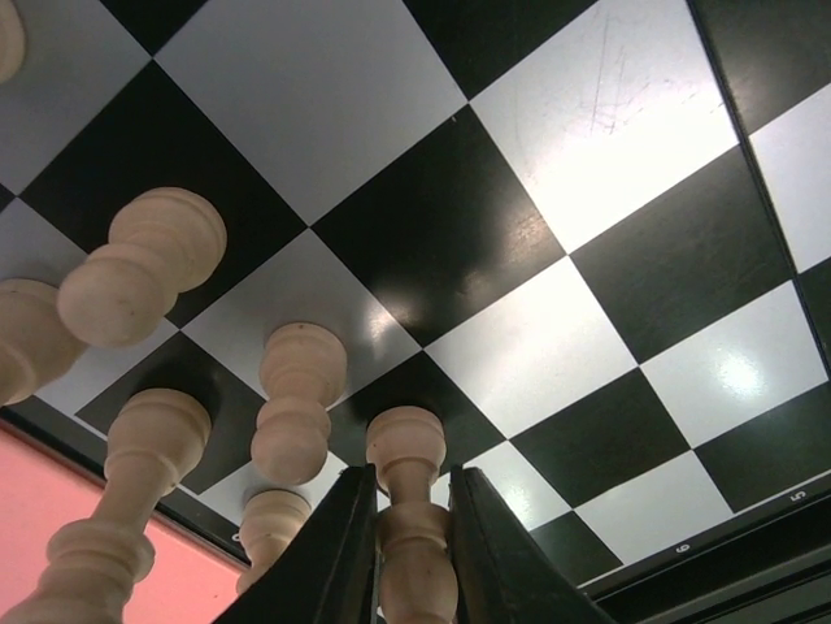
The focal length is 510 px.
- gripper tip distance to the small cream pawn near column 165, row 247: 6.1 centimetres
